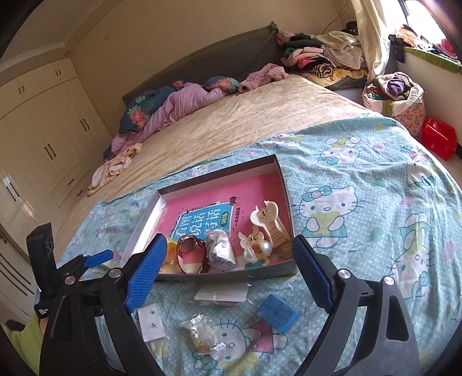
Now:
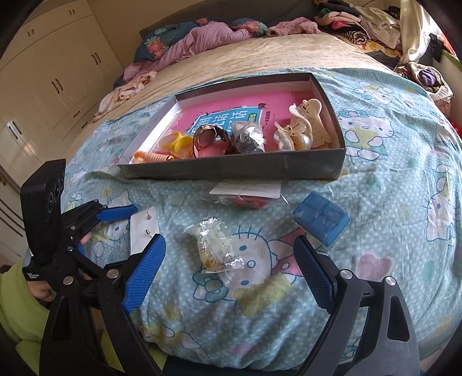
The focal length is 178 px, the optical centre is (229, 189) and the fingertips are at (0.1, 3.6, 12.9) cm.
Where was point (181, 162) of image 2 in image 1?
[170, 274]
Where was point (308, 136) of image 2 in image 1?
[268, 241]
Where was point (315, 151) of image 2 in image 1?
[270, 266]
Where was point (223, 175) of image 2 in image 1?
[204, 280]
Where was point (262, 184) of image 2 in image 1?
[233, 288]
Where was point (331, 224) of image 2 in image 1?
[282, 321]
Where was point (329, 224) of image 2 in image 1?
[280, 321]
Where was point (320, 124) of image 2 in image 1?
[278, 228]
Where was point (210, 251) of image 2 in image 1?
[200, 339]
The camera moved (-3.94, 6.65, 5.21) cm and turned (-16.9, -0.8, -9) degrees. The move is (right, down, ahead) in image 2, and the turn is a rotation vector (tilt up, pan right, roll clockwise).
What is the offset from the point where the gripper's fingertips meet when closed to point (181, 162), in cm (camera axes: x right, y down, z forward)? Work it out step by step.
Same point in image 1: (170, 274)
Lens distortion: too large to triangulate
Depth: about 18.7 cm
Right of the camera: about -5.2 cm
Down from the camera: about -3.0 cm
From the fingertips = (right, down, depth) - fingertips = (-5.2, -3.0, 18.7) - (0.1, 3.6, 12.9) = (-5.3, -6.6, 5.8) cm
Between the fingers? no
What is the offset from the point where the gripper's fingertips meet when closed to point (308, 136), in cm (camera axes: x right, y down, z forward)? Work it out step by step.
Same point in image 1: (268, 241)
Lens distortion: too large to triangulate
Depth: about 17.3 cm
Right of the camera: about 8.5 cm
Down from the camera: about -5.8 cm
From the fingertips = (right, down, depth) - fingertips = (8.5, -5.8, 17.3) - (0.1, 3.6, 12.9) = (8.4, -9.4, 4.4) cm
Between the fingers? no
